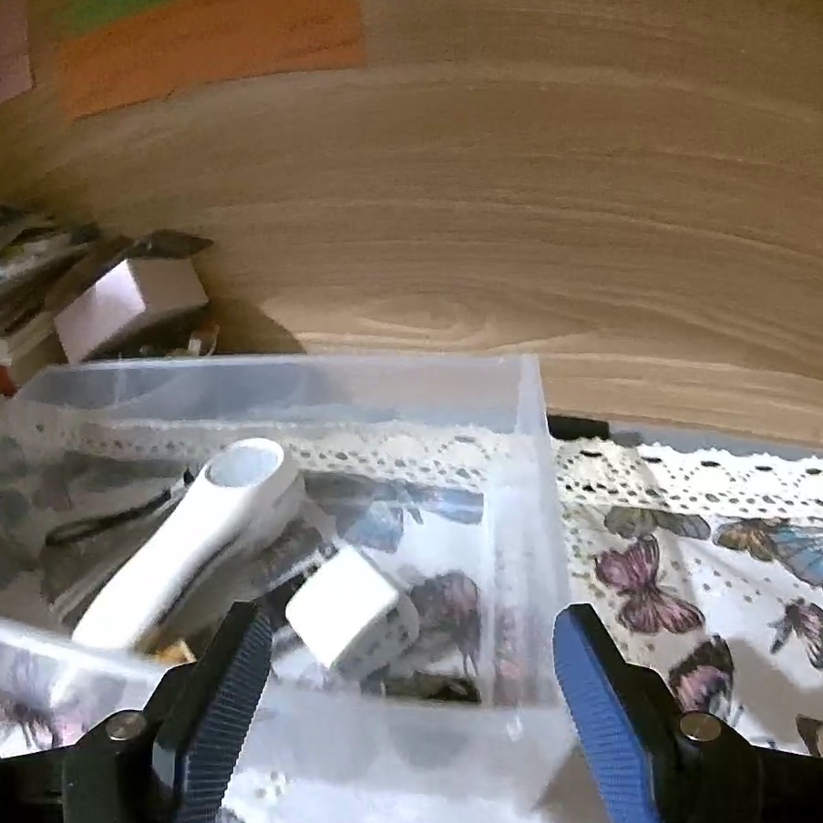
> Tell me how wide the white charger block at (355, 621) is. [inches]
About 1.6 inches.
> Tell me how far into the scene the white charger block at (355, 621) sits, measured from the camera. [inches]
About 7.0 inches.
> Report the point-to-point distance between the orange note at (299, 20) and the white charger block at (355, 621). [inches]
About 11.5 inches.
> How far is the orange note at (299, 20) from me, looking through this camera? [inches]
About 8.6 inches.
